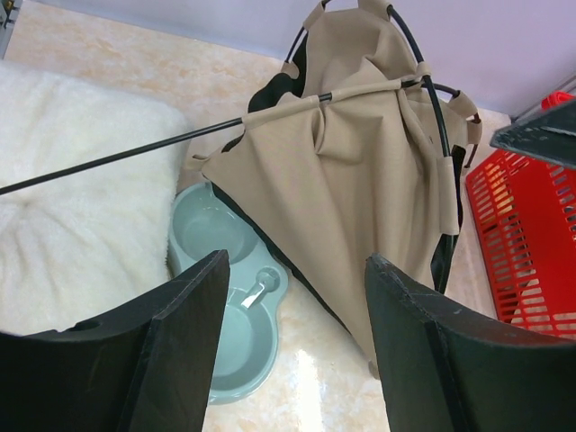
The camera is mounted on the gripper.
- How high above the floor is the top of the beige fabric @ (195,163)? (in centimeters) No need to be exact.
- Its top is 14 centimeters up.
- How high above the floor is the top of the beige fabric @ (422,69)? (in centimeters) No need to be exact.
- Its top is 32 centimeters up.
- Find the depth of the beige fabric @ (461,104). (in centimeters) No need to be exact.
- Around 40 centimeters.
